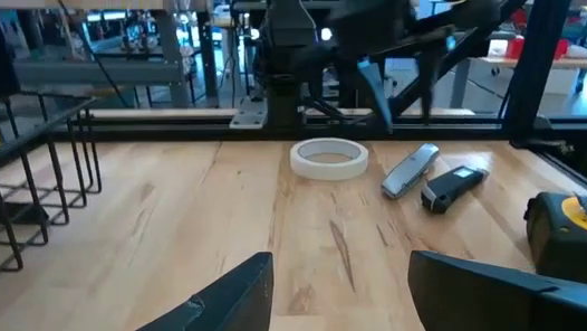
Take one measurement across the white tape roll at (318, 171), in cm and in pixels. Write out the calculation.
True span ≈ 9.4 cm
Edges: (290, 159), (367, 159)
Span in pixels = 367 - 290 = 77 px
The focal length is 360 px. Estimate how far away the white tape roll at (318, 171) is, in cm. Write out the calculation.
Distance = focal length · true span / span in pixels = 360 · 9.4 / 77 = 43.9 cm
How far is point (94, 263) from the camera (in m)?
0.296
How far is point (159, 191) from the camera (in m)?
0.407
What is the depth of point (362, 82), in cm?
35.1
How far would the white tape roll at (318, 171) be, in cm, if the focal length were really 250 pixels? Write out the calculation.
Distance = focal length · true span / span in pixels = 250 · 9.4 / 77 = 30.5 cm
